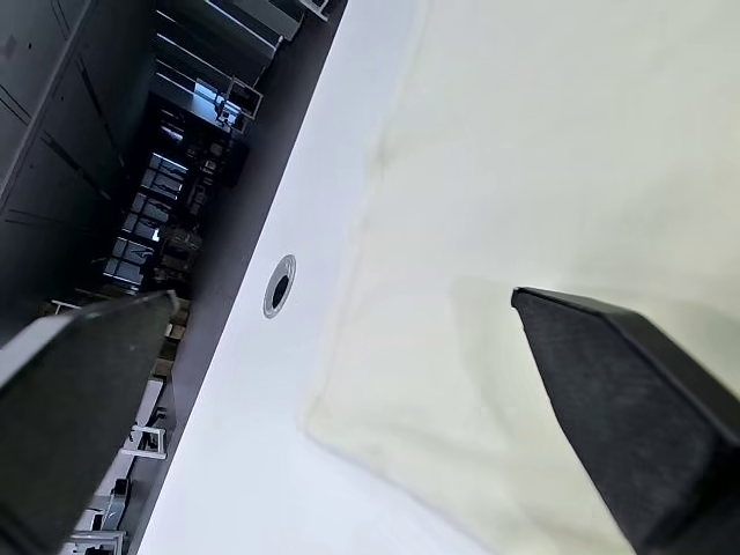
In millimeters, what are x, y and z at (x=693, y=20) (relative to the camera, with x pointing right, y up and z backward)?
(107, 89, -111)

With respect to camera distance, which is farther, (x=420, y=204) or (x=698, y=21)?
(x=420, y=204)

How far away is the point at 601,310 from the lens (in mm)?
62

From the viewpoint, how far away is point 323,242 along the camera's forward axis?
0.305 meters

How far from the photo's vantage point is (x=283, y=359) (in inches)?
11.38

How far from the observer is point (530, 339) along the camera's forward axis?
85mm

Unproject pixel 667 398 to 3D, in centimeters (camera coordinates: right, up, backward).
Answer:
(4.2, -1.5, -4.8)

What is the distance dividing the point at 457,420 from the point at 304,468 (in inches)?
4.72

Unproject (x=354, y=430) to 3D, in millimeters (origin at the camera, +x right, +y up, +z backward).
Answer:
(-7, -74, -186)

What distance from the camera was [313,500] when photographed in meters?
0.194

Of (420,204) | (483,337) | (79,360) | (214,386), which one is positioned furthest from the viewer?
(214,386)

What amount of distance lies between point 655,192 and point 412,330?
0.349ft

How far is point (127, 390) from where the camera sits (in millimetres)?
73

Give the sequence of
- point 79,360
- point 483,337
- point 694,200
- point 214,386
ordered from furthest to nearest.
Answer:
point 214,386 → point 483,337 → point 694,200 → point 79,360

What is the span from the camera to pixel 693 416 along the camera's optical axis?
0.045m

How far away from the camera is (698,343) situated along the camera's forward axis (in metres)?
0.086

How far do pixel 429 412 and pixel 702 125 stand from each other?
13.1 centimetres

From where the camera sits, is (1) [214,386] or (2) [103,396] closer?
(2) [103,396]

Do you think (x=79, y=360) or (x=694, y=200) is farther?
(x=694, y=200)

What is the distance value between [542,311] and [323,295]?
206 mm

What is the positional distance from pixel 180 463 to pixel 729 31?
0.545m

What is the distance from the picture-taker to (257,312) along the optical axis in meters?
0.387
